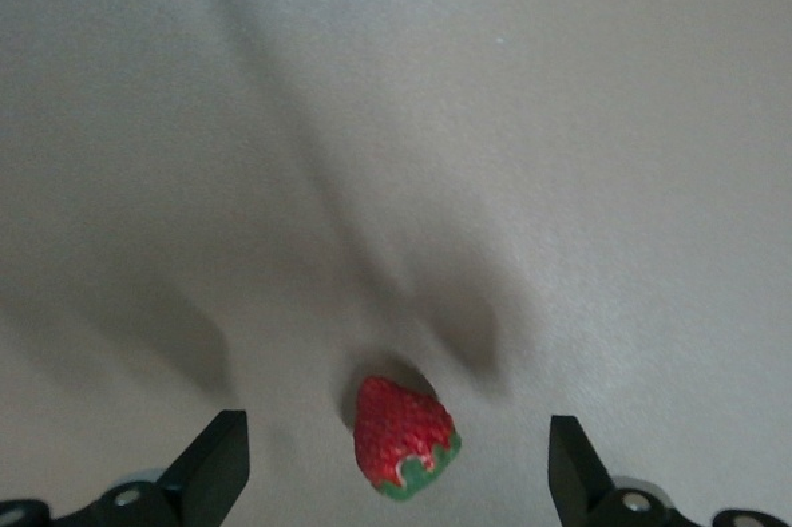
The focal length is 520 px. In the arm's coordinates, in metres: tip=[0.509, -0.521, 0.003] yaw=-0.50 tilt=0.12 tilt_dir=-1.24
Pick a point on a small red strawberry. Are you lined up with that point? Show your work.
Small red strawberry: at (403, 439)
Where the gripper would land: (399, 445)
Error right in the picture: about 0.002 m
Error up in the picture: about 0.008 m
Picture right, in the arm's axes = (cos(yaw), sin(yaw)) = (cos(-0.50), sin(-0.50)) = (0.878, -0.479)
Picture up, in the arm's axes = (-sin(yaw), cos(yaw)) = (0.479, 0.878)
Move = error right * picture right + error up * picture up = 0.002 * (0.878, -0.479) + 0.008 * (0.479, 0.878) = (0.006, 0.006) m
Goal = tip + move = (0.509, -0.521) + (0.006, 0.006) = (0.515, -0.515) m
Distance to move = sqrt(0.006^2 + 0.006^2) = 0.008 m
Lined up (within 0.02 m)? 0.008 < 0.02, so yes
